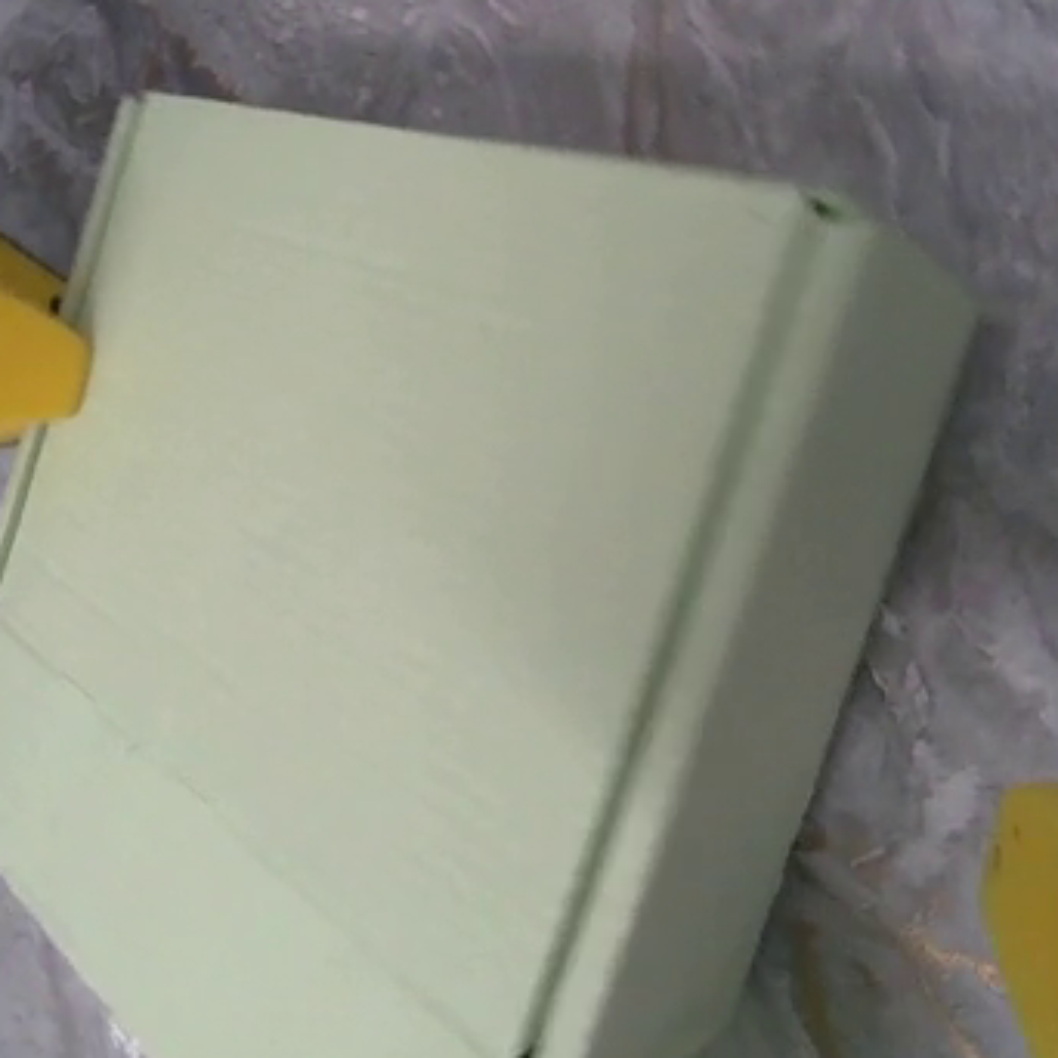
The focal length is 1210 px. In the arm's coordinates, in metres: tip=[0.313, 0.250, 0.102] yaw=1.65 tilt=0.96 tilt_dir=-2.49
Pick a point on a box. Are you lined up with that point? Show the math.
Box: at (437, 576)
Where the gripper would land if it went straight down: (875, 817)
Error right in the picture ~ -0.037 m
Error up in the picture ~ 0.031 m
Picture right, in the arm's axes = (cos(yaw), sin(yaw)) = (cos(1.65), sin(1.65)) = (-0.079, 0.997)
Picture up, in the arm's axes = (-sin(yaw), cos(yaw)) = (-0.997, -0.079)
Move = error right * picture right + error up * picture up = -0.037 * (-0.079, 0.997) + 0.031 * (-0.997, -0.079) = (-0.028, -0.039) m
Goal = tip + move = (0.313, 0.250) + (-0.028, -0.039) = (0.285, 0.211) m
Length of the move = sqrt((-0.028)**2 + (-0.039)**2) = 0.048 m
Lined up (within 0.02 m)? 0.048 >= 0.02, so no
